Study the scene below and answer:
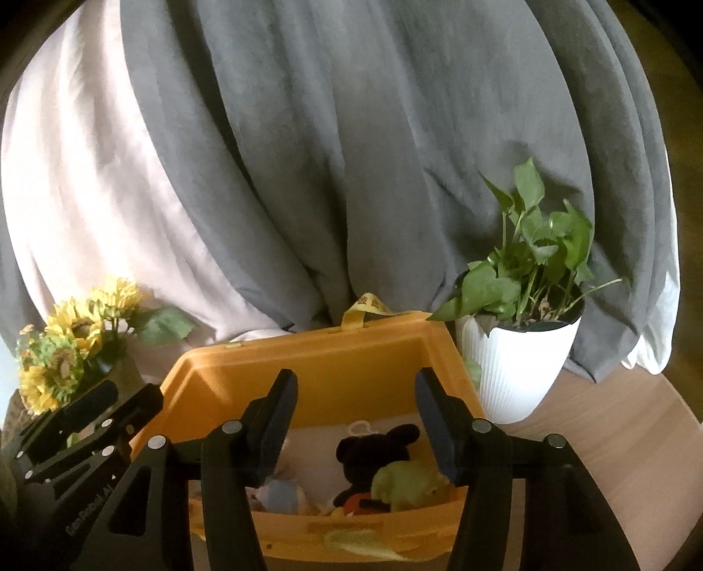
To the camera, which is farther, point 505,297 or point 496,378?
point 496,378

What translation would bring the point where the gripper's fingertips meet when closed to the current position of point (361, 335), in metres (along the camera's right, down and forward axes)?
(0.004, -0.005, 0.122)

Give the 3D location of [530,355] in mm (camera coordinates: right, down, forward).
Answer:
(147, 46, 190)

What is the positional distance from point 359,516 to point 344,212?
0.315m

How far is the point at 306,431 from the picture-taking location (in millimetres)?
306

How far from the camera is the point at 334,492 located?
222 millimetres

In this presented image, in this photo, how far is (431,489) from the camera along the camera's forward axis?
0.145 meters

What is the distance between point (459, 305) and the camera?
19.9cm

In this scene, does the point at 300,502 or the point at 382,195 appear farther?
the point at 382,195

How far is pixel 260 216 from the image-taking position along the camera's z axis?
284 mm

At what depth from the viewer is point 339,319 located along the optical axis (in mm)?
391

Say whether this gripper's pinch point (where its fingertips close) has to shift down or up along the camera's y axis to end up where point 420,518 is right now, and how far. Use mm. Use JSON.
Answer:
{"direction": "down", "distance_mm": 69}

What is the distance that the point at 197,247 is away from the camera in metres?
0.362

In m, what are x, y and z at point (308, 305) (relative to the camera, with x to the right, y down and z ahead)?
(-0.064, 0.006, 0.362)

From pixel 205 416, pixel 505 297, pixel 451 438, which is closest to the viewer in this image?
pixel 451 438

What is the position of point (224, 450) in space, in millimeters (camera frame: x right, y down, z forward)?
(-37, 42, 61)

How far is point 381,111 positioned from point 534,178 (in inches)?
6.31

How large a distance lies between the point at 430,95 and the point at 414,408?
37.7 centimetres

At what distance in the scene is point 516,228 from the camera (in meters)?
0.204

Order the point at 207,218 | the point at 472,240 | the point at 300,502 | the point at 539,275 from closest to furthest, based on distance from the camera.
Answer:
the point at 300,502
the point at 539,275
the point at 207,218
the point at 472,240

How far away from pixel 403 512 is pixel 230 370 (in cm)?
23.4

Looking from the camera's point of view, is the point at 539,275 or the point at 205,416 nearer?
the point at 539,275

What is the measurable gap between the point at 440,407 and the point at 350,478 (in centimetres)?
18.3

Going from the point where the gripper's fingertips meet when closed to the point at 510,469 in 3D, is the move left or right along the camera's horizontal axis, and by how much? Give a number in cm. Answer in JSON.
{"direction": "right", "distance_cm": 4.0}

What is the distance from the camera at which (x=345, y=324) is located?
255 mm

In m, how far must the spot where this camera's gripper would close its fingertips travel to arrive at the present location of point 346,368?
0.138

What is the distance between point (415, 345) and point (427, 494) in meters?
0.138
